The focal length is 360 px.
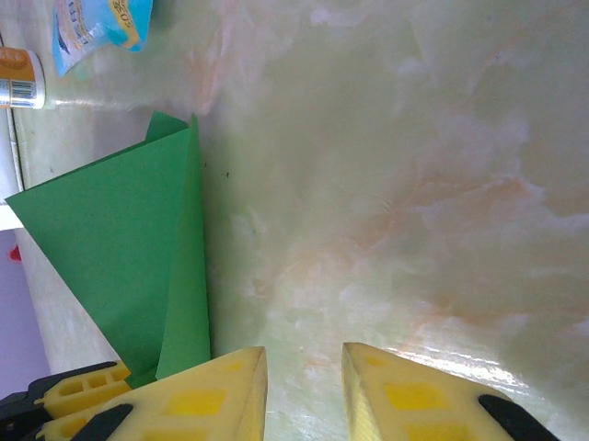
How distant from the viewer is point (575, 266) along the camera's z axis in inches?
3.06

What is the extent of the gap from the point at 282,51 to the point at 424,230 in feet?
0.251

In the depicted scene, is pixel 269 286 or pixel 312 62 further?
pixel 269 286

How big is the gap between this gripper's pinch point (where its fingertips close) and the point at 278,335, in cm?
6.2

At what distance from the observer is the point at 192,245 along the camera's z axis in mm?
167

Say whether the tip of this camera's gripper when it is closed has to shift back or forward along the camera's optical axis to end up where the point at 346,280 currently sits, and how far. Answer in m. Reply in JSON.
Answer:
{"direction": "forward", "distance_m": 0.029}

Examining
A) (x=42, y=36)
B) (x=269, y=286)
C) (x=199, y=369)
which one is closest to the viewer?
(x=199, y=369)

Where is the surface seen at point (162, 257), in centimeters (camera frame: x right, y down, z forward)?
(-6.6, 1.8, 17.4)

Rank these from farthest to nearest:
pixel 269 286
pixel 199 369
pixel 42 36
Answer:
pixel 42 36
pixel 269 286
pixel 199 369

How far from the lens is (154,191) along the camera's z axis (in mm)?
167

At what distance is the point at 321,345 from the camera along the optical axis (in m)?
0.136

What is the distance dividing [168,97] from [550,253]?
6.72 inches

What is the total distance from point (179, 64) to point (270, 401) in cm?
16.4

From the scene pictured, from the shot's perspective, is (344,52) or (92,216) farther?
(92,216)

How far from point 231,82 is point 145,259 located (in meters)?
0.093

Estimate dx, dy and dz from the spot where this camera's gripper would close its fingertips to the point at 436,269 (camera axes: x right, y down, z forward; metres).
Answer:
(0.037, -0.023, 0.007)

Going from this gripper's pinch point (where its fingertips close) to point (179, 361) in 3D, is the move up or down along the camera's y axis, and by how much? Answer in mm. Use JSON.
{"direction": "down", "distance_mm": 28}

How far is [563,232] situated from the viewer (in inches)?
3.07

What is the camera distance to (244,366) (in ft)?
0.258

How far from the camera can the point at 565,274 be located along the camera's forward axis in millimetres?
79

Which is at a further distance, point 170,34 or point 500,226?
point 170,34

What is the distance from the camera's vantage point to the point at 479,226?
90 millimetres

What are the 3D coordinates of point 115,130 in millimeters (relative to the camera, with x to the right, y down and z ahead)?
(-117, -59, 229)

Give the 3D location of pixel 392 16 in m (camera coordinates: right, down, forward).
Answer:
(0.025, -0.055, 0.095)

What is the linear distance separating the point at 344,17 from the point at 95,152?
0.225 meters

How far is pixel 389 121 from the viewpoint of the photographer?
0.101 m

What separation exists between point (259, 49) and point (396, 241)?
8.4cm
